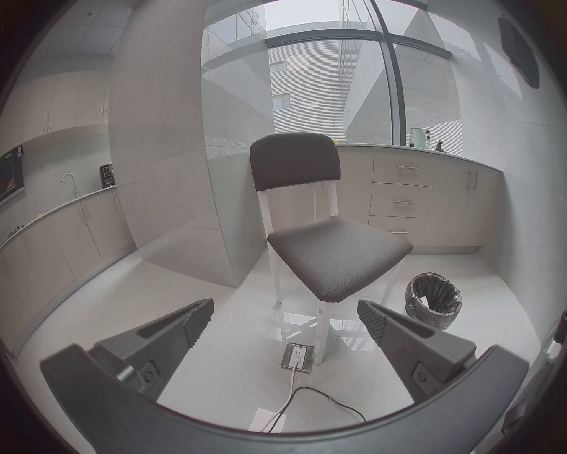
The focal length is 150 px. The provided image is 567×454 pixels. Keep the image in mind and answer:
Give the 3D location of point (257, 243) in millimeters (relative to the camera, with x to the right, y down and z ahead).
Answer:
(-198, 114, 1145)

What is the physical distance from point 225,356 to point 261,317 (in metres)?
0.258

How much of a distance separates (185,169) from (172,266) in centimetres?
80.1

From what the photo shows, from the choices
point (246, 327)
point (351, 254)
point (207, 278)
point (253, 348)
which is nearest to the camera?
point (351, 254)

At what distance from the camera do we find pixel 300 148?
53.1cm

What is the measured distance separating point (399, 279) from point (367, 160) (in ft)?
2.556

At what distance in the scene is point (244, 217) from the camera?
3.069 ft

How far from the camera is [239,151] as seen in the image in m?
0.811

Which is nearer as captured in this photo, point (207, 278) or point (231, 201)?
point (231, 201)

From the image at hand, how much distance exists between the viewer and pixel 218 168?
65.7 cm

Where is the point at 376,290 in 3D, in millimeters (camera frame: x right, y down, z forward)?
(539, 364, 771)

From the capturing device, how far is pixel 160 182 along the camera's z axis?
2.372 feet

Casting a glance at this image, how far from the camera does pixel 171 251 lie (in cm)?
94.1

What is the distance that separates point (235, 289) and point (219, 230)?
0.407 meters

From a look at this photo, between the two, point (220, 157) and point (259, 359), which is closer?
point (259, 359)

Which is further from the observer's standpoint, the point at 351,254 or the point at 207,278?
the point at 207,278

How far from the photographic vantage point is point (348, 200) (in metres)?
0.958

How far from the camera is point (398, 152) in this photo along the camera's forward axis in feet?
2.413

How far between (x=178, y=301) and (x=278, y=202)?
0.945 metres

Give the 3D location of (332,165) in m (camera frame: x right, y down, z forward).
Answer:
(0.210, -0.264, 0.606)

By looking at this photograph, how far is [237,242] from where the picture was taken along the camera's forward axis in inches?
34.12

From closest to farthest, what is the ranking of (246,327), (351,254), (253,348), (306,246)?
1. (351,254)
2. (306,246)
3. (253,348)
4. (246,327)

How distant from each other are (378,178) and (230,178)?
0.883 metres
